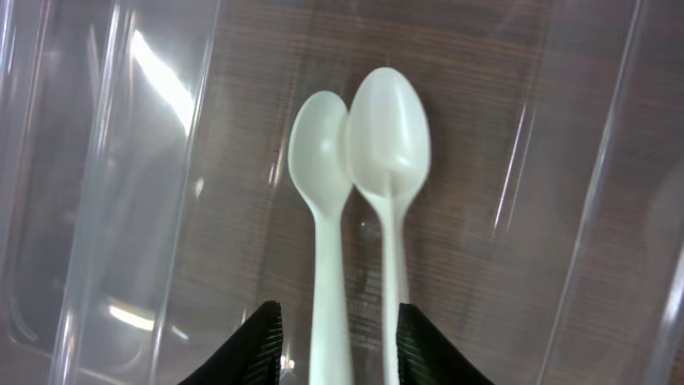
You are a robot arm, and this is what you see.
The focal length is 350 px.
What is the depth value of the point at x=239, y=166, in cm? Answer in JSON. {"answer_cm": 18.6}
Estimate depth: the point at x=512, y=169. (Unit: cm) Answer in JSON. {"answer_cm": 16.0}
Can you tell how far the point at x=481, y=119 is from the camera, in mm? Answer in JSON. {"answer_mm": 161}
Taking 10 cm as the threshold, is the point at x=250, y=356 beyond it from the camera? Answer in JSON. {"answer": false}
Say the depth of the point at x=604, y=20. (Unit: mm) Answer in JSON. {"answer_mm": 151}
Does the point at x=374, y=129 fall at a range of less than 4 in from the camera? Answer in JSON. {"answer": false}
